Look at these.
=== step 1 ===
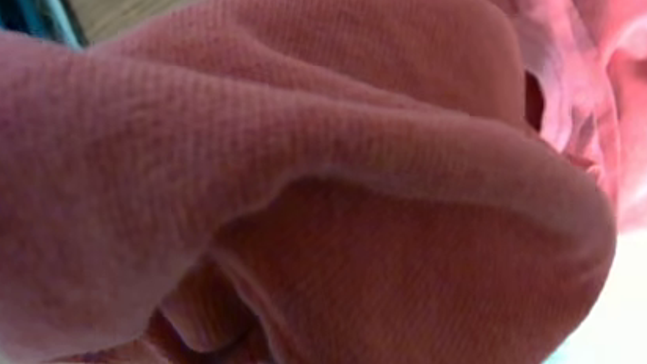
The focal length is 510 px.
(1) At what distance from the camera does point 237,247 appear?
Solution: 7 centimeters
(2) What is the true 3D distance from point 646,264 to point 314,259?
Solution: 25 centimeters
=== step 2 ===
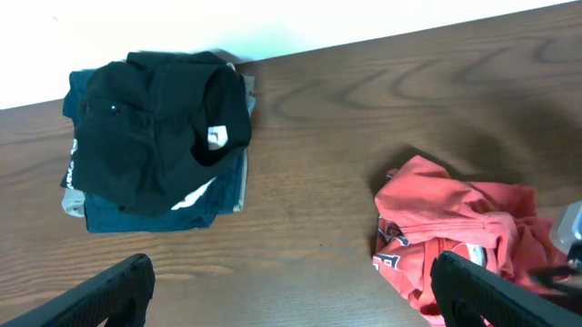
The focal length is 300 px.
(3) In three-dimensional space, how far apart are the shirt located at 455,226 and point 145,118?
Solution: 41 centimeters
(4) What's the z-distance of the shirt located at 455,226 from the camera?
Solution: 33 centimeters
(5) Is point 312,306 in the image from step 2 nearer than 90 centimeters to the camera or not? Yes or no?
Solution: yes
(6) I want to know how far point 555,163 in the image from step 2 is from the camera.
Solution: 44 centimeters
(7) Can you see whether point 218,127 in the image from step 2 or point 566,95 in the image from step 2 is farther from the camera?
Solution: point 566,95 in the image from step 2
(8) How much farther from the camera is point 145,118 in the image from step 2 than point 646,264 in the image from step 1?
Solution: 14 centimeters
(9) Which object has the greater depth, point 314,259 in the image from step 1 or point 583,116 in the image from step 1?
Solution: point 583,116 in the image from step 1
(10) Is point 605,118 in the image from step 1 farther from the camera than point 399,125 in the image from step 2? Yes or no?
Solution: no
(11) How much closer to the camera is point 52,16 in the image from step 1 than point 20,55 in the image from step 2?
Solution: 14 centimeters
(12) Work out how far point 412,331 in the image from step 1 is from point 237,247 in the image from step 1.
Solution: 3 centimeters
